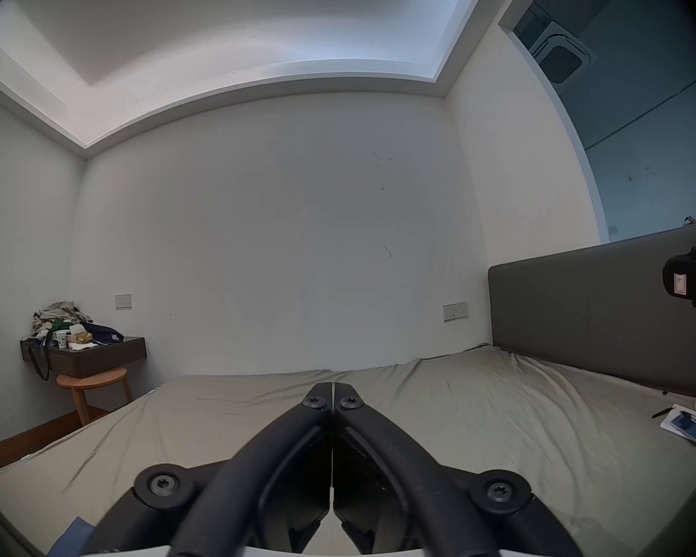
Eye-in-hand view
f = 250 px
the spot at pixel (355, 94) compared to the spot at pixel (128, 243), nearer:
The spot at pixel (128, 243)
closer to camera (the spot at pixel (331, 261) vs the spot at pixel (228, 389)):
The spot at pixel (228, 389)
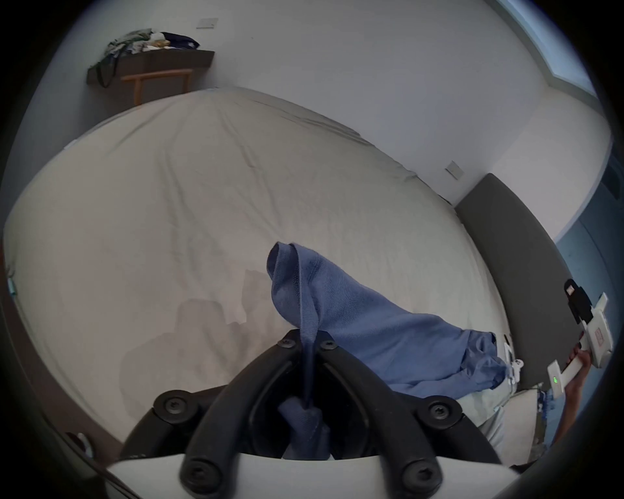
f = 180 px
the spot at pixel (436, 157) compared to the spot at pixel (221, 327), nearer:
The spot at pixel (221, 327)
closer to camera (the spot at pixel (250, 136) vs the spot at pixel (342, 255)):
The spot at pixel (342, 255)
